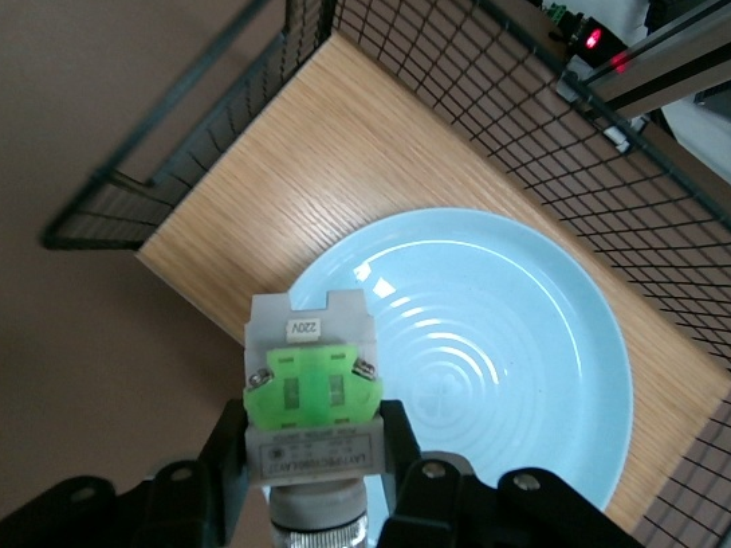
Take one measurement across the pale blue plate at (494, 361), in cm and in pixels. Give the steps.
True size ~ 17.1 cm
Edge pixels: (378, 221), (616, 482)
Apparent size = sqrt((616 - 378)**2 + (482 - 221)**2) = 353 px
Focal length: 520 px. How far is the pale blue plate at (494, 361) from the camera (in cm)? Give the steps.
Distance from the camera = focal length * true size / apparent size = 520 * 17.1 / 353 = 25.2 cm
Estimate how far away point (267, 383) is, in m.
0.14
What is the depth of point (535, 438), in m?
0.26
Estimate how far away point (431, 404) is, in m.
0.26
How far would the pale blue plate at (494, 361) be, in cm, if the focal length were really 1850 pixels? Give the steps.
Distance from the camera = focal length * true size / apparent size = 1850 * 17.1 / 353 = 89.6 cm
